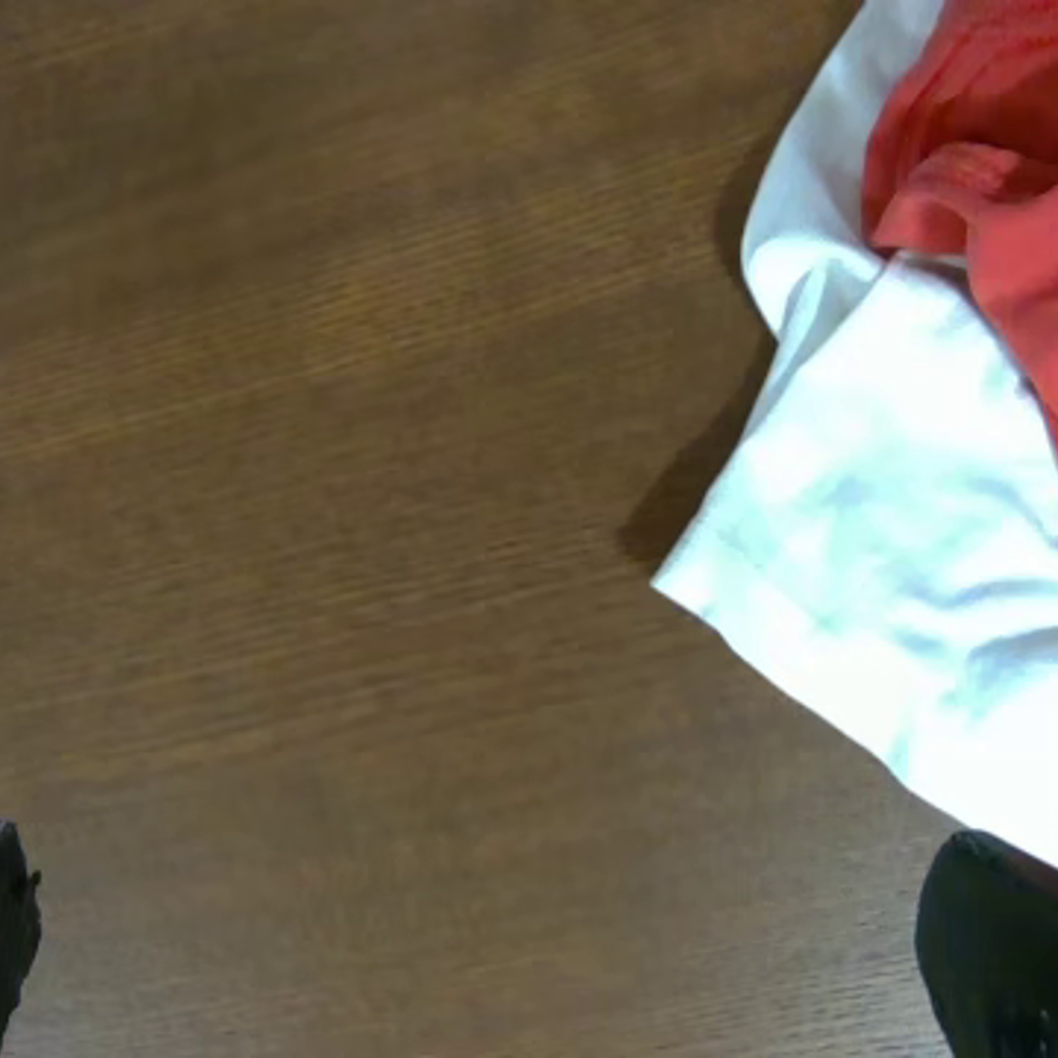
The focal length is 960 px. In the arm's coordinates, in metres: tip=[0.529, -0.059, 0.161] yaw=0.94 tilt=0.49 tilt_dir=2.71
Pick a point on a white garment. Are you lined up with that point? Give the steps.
White garment: pixel (886, 559)
Spot straight below the gripper: (544, 685)
Error right in the picture ≈ 0.085 m
Error up in the picture ≈ 0.033 m
Picture right, in the arm's axes = (cos(yaw), sin(yaw)) = (cos(0.94), sin(0.94)) = (0.590, 0.808)
Picture up, in the arm's axes = (-sin(yaw), cos(yaw)) = (-0.808, 0.590)
Move = error right · picture right + error up · picture up = 0.085 · (0.590, 0.808) + 0.033 · (-0.808, 0.590) = (0.023, 0.088) m
Goal = tip + move = (0.529, -0.059) + (0.023, 0.088) = (0.552, 0.029) m
Length of the move = √(0.023² + 0.088²) = 0.091 m
Lined up (within 0.02 m)? 0.091 ≥ 0.02, so no
